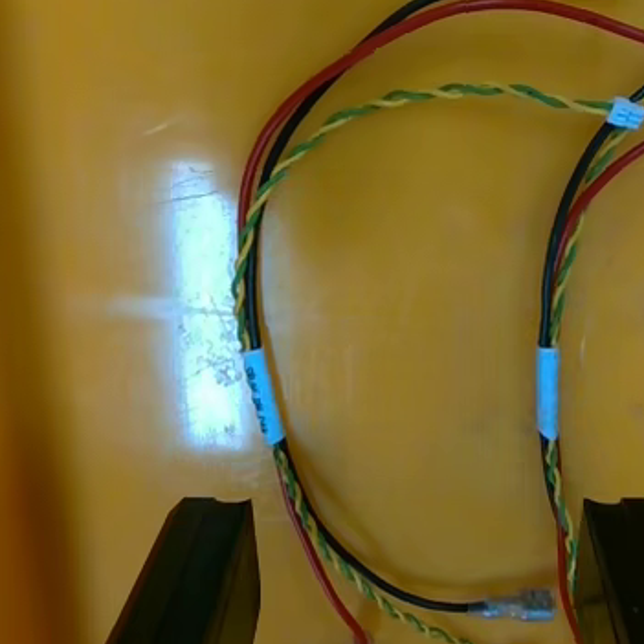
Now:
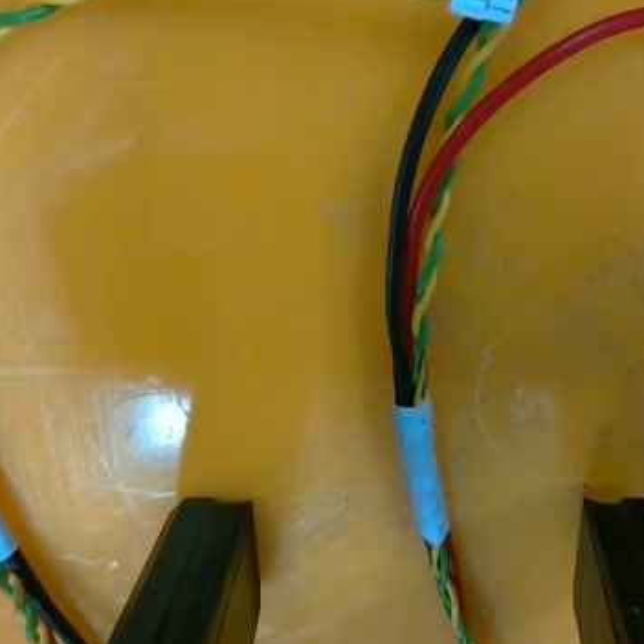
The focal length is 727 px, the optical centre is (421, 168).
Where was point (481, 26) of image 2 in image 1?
[617, 128]
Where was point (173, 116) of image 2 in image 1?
[433, 170]
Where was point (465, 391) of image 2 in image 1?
[578, 339]
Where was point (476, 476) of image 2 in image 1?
[578, 395]
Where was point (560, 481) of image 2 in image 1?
[629, 400]
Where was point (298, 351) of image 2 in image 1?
[481, 311]
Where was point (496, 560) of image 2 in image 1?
[583, 454]
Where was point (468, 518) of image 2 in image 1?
[570, 424]
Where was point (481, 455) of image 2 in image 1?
[583, 381]
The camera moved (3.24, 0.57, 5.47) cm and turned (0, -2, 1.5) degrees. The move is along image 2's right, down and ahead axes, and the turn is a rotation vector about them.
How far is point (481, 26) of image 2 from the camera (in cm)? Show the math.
Same point in image 1: (617, 128)
Lens distortion: small
Corrected for the turn = (617, 128) rotated by (0, 2, -1.5) degrees = (643, 122)
Shift in x = 643 − 481 = 162 px
Pixels from centre = 643 − 421 = 222 px
Depth = (focal length × move right − pixels from centre × move ahead) / shift = (727 × 3.24 − 222 × 5.47) / 162 = (2355.48 − 1214.34) / 162 = 1141.14 / 162 = 7.0 cm
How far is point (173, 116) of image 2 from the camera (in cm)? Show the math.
Same point in image 1: (433, 170)
Lens distortion: small
Corrected for the turn = (433, 170) rotated by (0, 2, -1.5) degrees = (458, 169)
Shift in x = 458 − 173 = 285 px
Pixels from centre = 458 − 421 = 37 px
Depth = (focal length × move right − pixels from centre × move ahead) / shift = (727 × 3.24 − 37 × 5.47) / 285 = (2355.48 − 202.39) / 285 = 2153.09 / 285 = 7.6 cm
